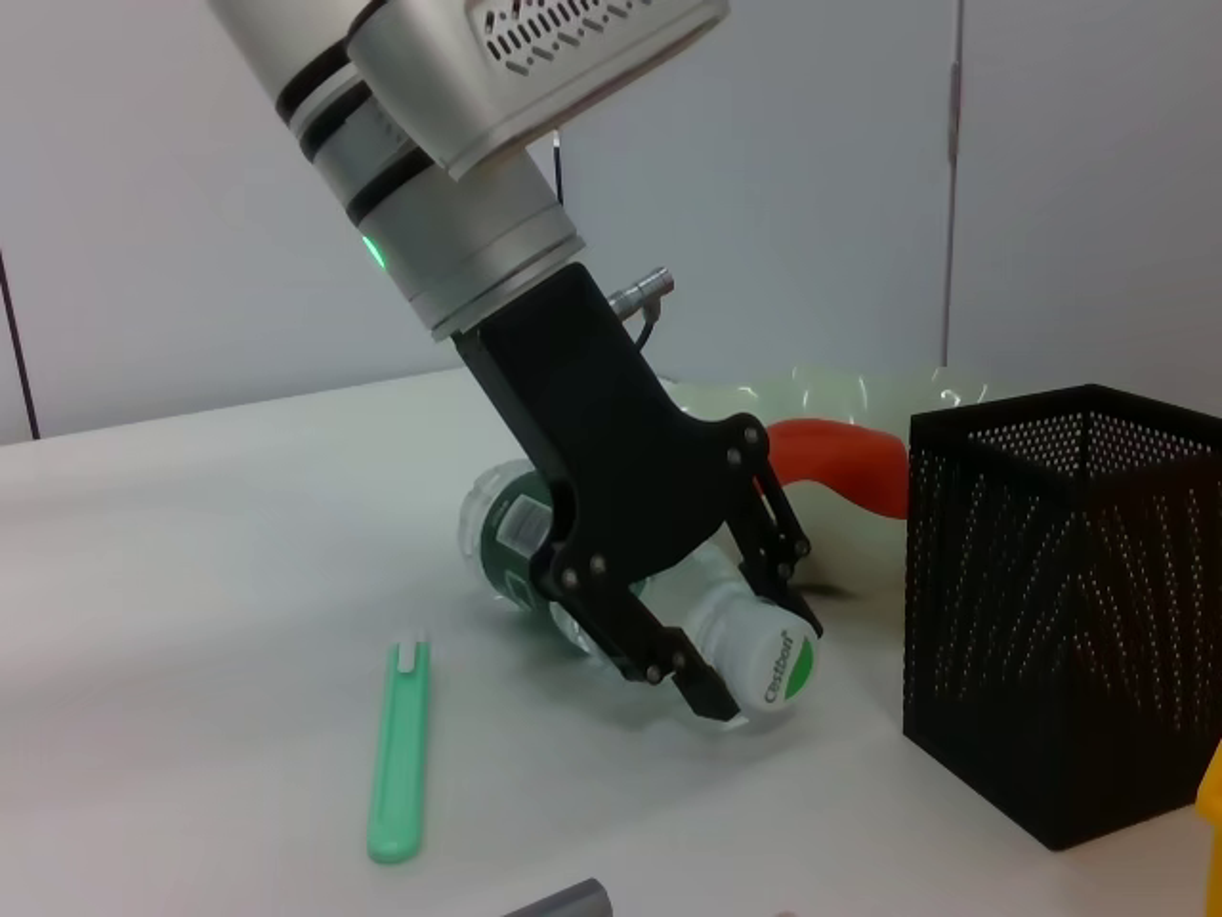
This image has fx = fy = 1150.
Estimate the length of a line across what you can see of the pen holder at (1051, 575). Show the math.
True span ≈ 14.0 cm
Edges: (1062, 390), (1062, 849)
Apparent span = 849 − 390 = 459 px
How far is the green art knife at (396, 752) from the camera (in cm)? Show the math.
True span ≈ 1.6 cm
Edges: (377, 751), (426, 755)
Apparent span = √((426 − 377)² + (755 − 751)²) = 49 px
Distance = focal length × true span / apparent span = 1150 × 1.6 / 49 = 37.6 cm
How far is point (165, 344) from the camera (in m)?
0.821
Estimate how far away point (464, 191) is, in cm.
31.4
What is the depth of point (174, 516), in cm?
61.7
